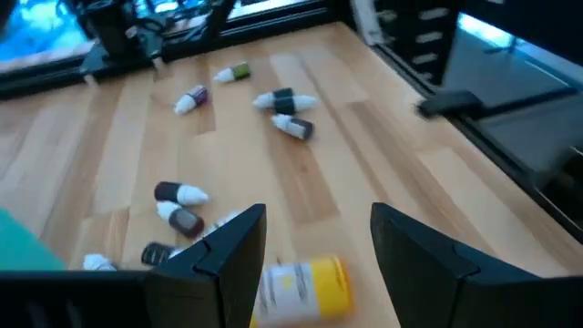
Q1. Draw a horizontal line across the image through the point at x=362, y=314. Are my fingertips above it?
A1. Yes

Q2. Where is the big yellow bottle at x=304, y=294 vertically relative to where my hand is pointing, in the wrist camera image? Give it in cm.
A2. Down 6.9 cm

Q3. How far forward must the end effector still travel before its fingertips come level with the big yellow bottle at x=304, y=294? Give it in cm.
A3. About 3.5 cm

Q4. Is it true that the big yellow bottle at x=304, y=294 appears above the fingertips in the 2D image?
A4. No

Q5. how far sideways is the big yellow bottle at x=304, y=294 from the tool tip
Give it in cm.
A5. Left 0.4 cm

